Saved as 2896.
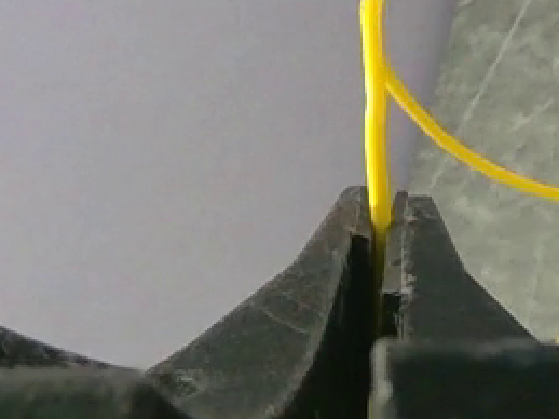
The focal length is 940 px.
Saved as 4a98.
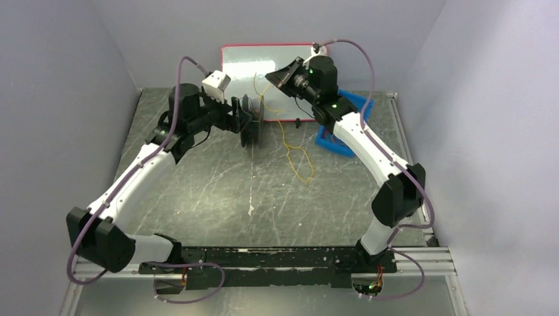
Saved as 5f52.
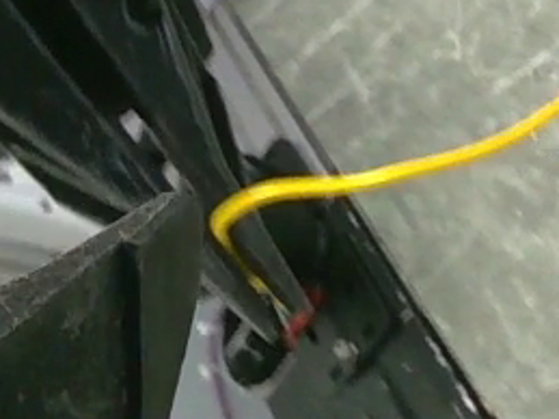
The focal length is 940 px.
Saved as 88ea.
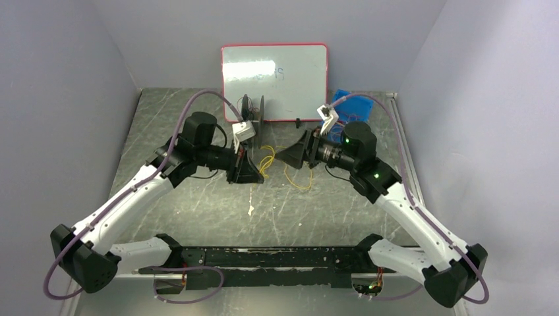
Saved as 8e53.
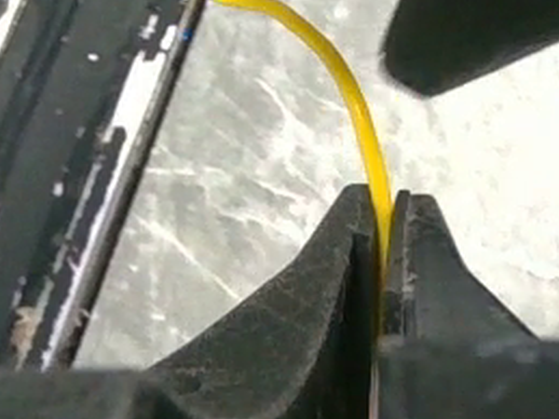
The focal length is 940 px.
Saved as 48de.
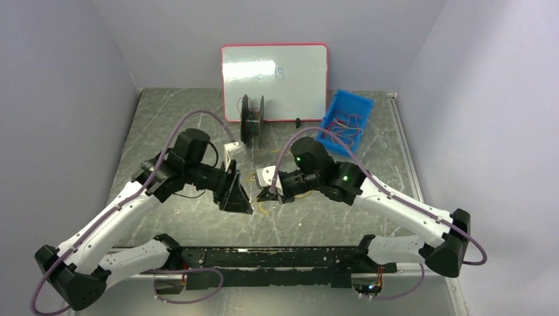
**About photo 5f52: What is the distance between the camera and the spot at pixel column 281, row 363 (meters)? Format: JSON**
{"value_m": 0.642}

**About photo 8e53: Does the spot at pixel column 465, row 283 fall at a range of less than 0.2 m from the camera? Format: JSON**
{"value": true}

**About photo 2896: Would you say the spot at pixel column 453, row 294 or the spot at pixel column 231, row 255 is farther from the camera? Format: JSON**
{"value": "spot at pixel column 231, row 255"}

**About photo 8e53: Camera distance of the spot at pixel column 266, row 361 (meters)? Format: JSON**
{"value_m": 0.083}

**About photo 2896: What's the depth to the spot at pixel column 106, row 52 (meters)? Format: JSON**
{"value_m": 0.714}

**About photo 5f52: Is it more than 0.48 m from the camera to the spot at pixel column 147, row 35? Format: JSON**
{"value": false}

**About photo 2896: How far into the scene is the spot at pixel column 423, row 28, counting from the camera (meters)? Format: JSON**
{"value_m": 0.818}

